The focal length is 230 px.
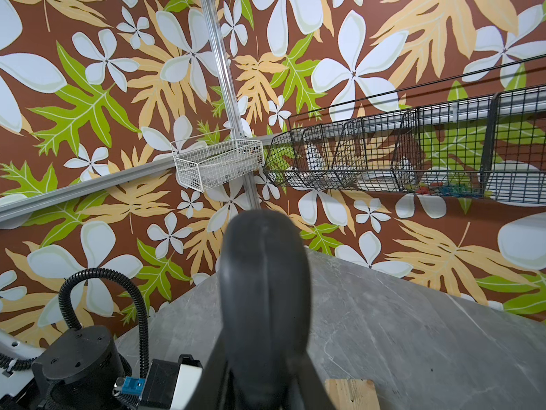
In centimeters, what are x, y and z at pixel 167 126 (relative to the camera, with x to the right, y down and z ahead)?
(-34.7, -23.8, 72.2)

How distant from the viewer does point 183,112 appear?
0.755 metres

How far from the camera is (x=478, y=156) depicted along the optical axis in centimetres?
46.3

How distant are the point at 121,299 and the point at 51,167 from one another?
0.395 metres

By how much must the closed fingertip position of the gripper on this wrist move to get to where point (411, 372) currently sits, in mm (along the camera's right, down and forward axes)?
(253, 229, 337)

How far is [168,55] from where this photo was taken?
2.323 ft

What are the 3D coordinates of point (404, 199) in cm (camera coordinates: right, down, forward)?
(31.9, -1.4, 58.9)

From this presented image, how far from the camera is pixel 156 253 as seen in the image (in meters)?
0.737

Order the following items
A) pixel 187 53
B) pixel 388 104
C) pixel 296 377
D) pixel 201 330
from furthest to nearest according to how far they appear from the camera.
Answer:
pixel 187 53, pixel 201 330, pixel 388 104, pixel 296 377

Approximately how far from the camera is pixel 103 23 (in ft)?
1.898

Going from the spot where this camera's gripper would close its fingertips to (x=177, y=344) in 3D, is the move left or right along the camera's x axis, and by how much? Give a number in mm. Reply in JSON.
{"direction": "left", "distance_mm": 242}

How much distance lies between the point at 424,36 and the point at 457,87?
0.355ft

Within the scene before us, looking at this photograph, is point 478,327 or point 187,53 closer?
point 478,327

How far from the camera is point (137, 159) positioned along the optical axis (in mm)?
668

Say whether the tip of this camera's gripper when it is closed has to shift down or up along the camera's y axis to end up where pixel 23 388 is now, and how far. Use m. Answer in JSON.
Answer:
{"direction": "down", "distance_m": 0.139}

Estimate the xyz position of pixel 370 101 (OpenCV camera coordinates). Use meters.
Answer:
(0.222, -0.223, 0.552)

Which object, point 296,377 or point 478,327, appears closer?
point 296,377

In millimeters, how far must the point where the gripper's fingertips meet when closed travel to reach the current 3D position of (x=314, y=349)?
480

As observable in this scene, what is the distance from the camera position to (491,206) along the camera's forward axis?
483 mm

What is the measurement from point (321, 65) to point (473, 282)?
0.593 meters

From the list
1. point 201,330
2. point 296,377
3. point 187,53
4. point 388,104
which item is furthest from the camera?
point 187,53

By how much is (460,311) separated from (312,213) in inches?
17.06

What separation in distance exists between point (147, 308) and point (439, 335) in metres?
0.795

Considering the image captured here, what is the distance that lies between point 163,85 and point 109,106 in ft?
0.581

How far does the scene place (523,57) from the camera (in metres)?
0.384

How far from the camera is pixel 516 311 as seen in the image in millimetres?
519

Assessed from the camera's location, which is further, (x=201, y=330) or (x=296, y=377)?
(x=201, y=330)
